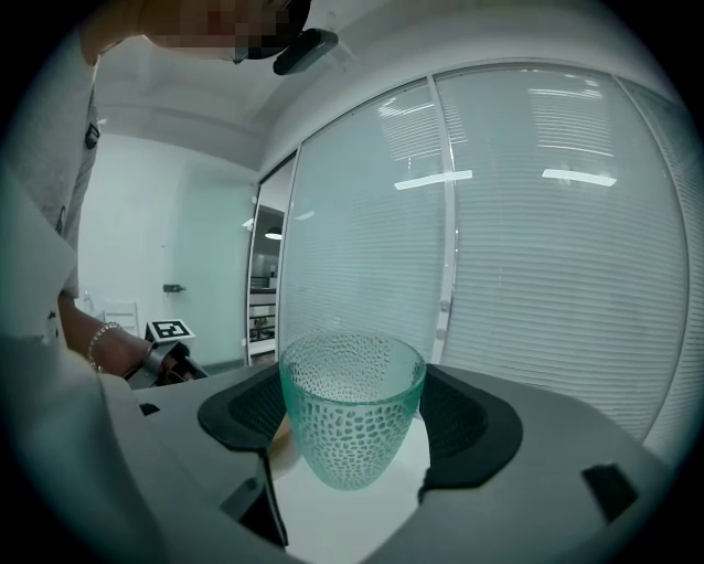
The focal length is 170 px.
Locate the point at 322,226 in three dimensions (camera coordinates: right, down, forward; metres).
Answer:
(-0.179, -0.339, 0.981)

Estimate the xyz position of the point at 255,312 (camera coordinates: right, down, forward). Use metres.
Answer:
(-1.488, 0.480, 2.336)

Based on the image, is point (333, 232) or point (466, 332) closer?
point (466, 332)

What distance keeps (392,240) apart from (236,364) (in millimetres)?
2292

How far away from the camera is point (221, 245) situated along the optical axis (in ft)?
5.159

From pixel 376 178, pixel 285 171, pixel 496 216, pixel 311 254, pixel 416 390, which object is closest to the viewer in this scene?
pixel 416 390

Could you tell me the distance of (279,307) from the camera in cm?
126.1

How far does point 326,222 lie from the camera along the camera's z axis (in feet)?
3.162

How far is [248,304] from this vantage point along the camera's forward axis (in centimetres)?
186.6

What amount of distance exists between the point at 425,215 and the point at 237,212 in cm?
204.4

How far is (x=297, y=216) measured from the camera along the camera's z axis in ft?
3.831

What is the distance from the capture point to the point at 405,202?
666 mm

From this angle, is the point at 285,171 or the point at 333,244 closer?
the point at 333,244

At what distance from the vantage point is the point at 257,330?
7.734 ft

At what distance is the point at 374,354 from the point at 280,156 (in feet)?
6.639

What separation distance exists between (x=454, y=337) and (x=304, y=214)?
114.2 centimetres

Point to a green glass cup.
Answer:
[352,425]

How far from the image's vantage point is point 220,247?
5.139ft
